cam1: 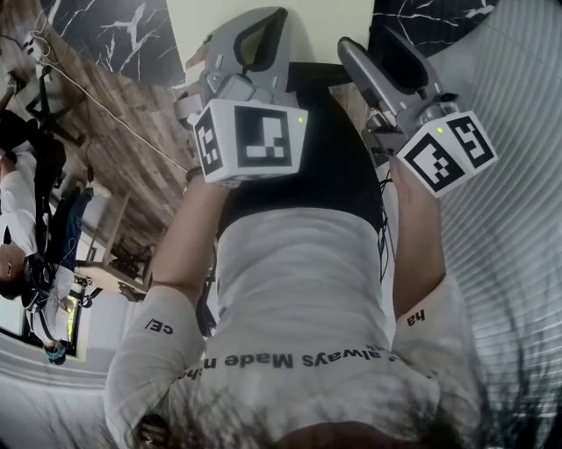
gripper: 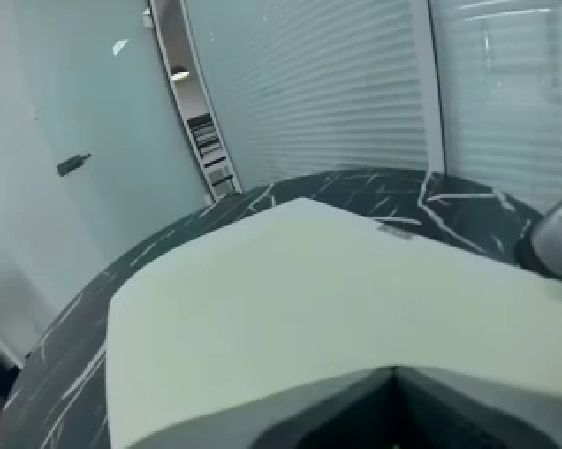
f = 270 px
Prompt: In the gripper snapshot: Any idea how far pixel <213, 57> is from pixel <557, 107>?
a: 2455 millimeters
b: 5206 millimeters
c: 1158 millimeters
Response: c: 1158 millimeters

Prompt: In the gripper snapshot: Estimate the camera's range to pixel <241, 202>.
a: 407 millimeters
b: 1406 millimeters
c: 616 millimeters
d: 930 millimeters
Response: c: 616 millimeters

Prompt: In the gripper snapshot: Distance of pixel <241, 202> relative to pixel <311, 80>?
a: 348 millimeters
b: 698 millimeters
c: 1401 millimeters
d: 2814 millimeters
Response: a: 348 millimeters

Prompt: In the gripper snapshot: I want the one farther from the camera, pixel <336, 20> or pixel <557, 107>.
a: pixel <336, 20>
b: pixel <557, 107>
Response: a: pixel <336, 20>

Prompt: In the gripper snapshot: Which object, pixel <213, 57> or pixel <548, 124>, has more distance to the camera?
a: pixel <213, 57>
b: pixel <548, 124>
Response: a: pixel <213, 57>

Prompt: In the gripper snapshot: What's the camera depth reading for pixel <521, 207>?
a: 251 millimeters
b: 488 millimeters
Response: a: 251 millimeters

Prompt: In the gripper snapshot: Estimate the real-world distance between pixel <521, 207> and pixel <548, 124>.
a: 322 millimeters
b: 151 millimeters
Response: b: 151 millimeters

